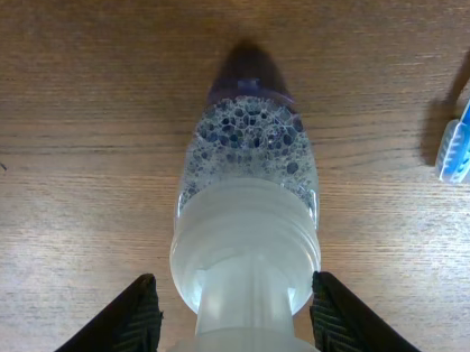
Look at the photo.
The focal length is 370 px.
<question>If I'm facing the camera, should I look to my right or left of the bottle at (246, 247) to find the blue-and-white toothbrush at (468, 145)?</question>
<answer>Left.</answer>
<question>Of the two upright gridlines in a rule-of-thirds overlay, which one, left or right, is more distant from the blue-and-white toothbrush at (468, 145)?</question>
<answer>Left.</answer>
